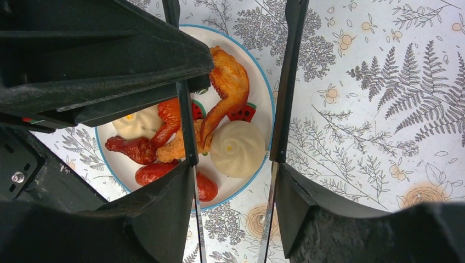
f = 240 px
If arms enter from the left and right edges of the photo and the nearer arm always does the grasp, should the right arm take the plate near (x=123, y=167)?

no

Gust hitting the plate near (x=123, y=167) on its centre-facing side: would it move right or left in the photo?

left

